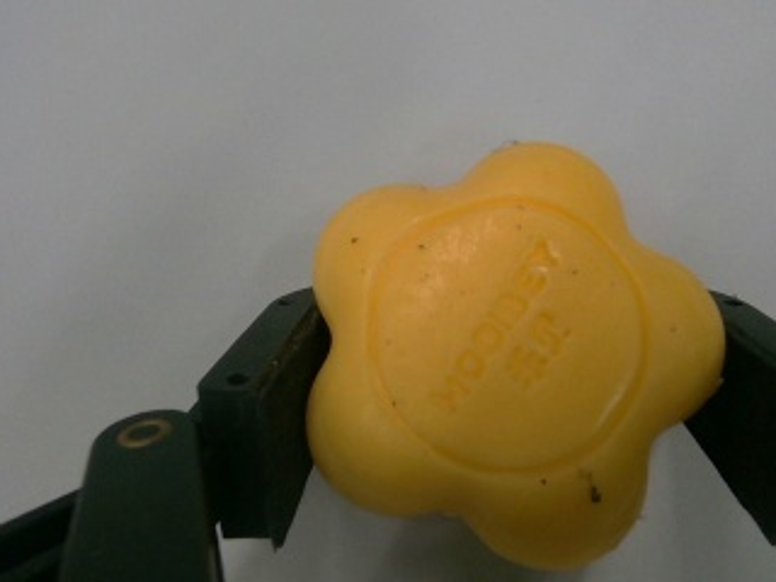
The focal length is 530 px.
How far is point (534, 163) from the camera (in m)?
0.072
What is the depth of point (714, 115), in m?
0.115
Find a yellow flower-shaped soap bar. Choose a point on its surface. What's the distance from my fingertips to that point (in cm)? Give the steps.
Where the fingertips would meet: pixel (491, 326), depth ≈ 11.4 cm
Yellow flower-shaped soap bar: pixel (529, 335), depth ≈ 6.5 cm
Forward = object depth − fingertip depth = 6.5 − 11.4 = -4.9 cm
Right of the fingertips ≈ 0.1 cm
Down from the fingertips ≈ -0.2 cm
Straight-line distance = √(forward² + right² + down²) = √((-4.9)² + 0.1² + (-0.2)²) = 4.9 cm
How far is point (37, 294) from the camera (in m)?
0.112
